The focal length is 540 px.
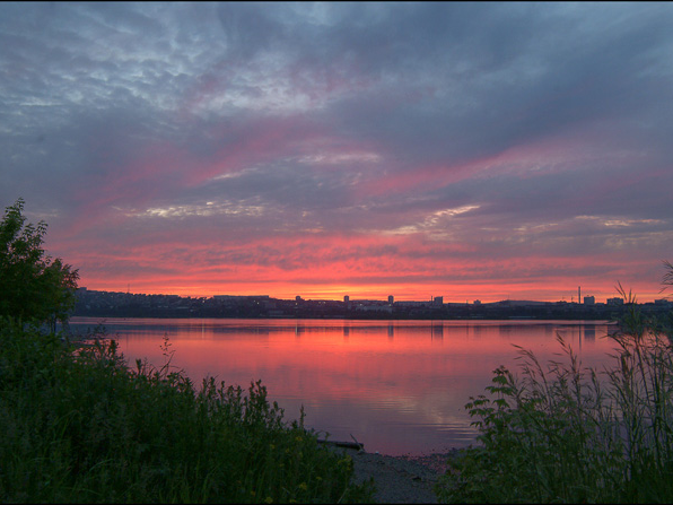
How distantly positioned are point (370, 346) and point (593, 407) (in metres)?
56.8

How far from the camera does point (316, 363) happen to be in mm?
41512

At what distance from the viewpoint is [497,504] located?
5551 mm

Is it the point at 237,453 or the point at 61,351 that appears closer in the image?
the point at 237,453

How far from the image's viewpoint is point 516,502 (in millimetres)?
5473

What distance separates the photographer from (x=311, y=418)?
2028cm

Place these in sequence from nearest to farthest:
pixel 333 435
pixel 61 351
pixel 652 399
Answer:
1. pixel 652 399
2. pixel 61 351
3. pixel 333 435

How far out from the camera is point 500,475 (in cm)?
616

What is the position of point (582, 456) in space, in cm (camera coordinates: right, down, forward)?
(272, 227, 592)

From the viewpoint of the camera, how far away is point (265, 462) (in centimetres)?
626

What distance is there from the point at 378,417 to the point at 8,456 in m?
16.6

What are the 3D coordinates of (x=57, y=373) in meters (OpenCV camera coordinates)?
(-3.70, 1.61, 7.26)

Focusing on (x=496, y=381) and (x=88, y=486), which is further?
(x=496, y=381)

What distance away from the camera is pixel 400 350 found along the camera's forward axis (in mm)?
56043

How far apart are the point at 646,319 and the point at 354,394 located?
69.2 feet

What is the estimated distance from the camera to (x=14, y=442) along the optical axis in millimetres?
5491

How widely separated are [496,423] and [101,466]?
458 centimetres

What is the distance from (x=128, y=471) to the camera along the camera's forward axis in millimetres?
5570

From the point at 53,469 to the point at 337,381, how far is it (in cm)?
2672

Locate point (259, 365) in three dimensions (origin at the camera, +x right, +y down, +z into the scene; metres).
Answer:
(-5.45, 8.00, 38.35)

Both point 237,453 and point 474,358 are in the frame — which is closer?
point 237,453

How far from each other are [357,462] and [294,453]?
360cm

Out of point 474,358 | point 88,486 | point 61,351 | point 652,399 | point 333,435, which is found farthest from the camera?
point 474,358
